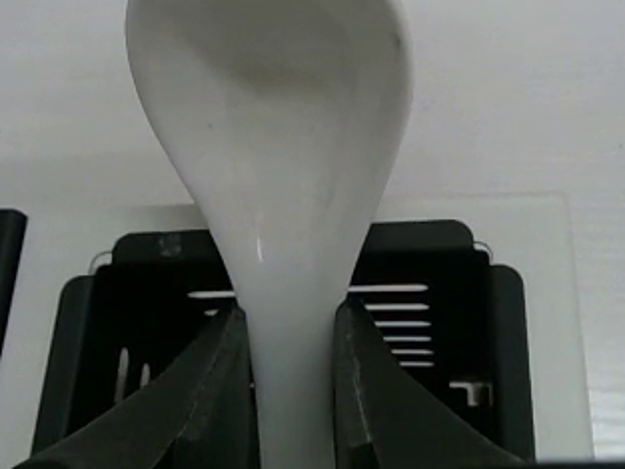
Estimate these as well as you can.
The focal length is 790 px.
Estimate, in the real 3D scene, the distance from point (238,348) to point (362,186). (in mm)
around 35 millimetres

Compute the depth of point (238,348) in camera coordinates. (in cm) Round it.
around 13 centimetres

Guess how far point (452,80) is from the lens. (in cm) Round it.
around 31 centimetres

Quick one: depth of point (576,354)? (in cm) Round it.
around 13 centimetres

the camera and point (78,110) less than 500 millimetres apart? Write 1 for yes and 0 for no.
1

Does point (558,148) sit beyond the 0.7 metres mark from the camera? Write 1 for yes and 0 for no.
0

